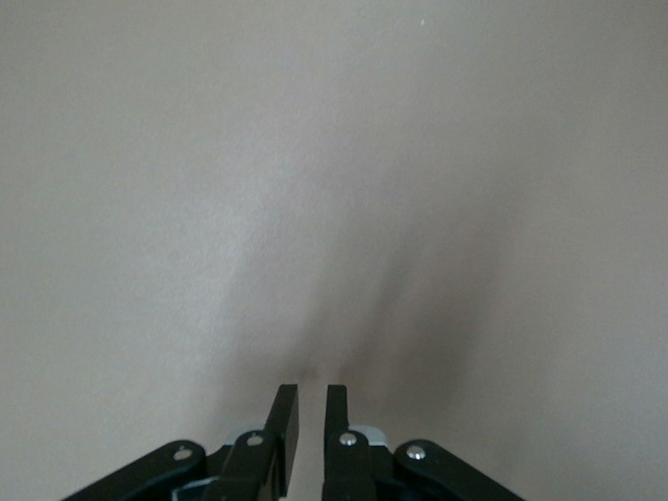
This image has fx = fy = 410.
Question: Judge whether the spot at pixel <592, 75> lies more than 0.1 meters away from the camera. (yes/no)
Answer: yes

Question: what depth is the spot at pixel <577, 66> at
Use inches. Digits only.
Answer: 8.1

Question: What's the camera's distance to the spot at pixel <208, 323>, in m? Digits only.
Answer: 0.186

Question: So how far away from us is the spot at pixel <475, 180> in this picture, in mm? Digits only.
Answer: 199

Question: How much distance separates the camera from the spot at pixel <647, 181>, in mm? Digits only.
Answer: 206

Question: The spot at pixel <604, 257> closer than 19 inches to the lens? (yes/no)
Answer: yes

